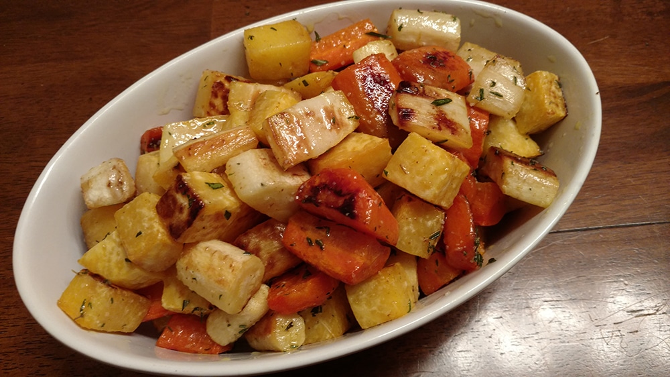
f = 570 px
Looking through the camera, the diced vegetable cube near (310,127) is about 21.6 centimetres away.
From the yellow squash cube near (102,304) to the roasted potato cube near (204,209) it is 5.7 centimetres.
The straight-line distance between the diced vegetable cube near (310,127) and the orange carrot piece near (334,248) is 4.7 centimetres.
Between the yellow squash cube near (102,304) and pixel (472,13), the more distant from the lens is pixel (472,13).
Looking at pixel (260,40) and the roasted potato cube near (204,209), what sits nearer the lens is the roasted potato cube near (204,209).
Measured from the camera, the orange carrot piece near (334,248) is 20.9 centimetres away.
